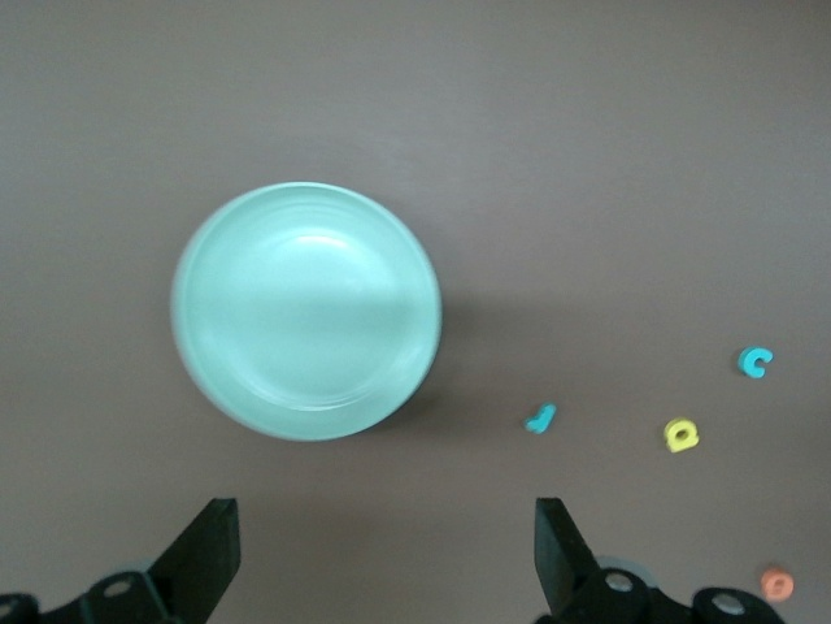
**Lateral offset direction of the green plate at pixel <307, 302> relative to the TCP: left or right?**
Hmm, left.

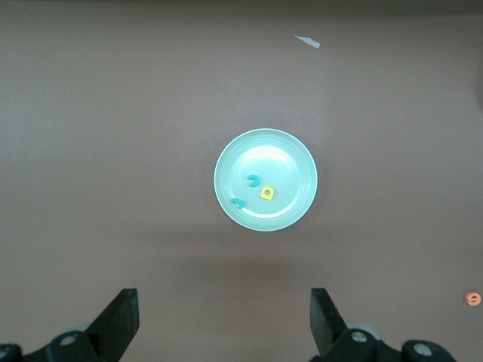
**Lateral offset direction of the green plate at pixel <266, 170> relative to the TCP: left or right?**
Hmm, right.

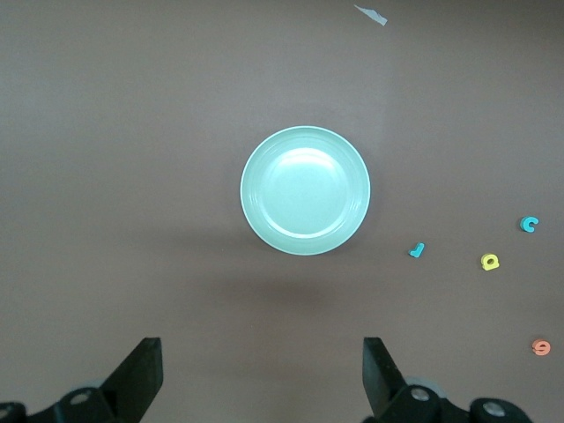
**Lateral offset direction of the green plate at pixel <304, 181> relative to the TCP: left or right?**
Hmm, right.

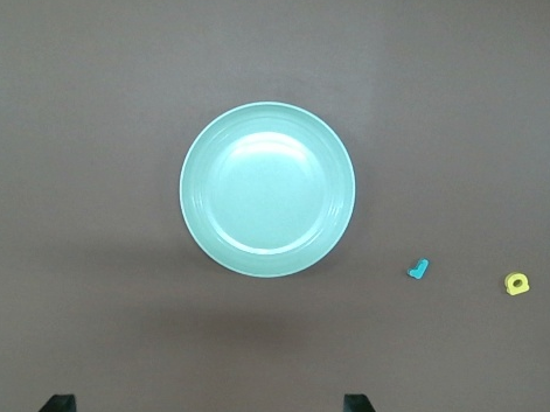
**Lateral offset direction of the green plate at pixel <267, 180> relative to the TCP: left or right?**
Hmm, right.

